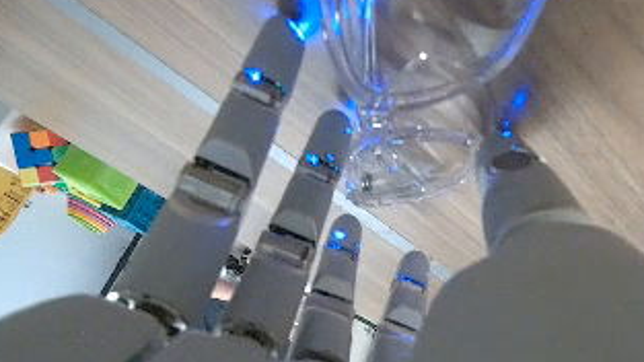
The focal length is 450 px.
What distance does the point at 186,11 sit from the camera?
17.2 cm

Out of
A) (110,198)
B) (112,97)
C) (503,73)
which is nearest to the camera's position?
(503,73)

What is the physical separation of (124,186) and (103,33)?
372mm

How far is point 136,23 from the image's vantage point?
19.6cm

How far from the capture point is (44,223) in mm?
1918

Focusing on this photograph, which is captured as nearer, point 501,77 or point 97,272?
point 501,77

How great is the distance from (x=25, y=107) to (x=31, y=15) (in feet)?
0.54

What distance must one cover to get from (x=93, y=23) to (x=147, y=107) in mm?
56

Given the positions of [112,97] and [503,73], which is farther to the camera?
[112,97]

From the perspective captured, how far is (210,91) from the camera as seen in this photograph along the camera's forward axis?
0.696 feet

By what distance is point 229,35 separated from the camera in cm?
17.1

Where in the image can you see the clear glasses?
(424, 23)

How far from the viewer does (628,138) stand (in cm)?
11.1

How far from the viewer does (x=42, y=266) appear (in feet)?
6.18

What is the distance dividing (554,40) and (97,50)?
20.1cm

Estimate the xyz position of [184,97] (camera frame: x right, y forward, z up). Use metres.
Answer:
(-0.060, 0.231, 0.033)

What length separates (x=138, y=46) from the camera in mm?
211

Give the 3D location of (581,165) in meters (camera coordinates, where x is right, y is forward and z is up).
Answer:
(0.077, 0.126, 0.005)
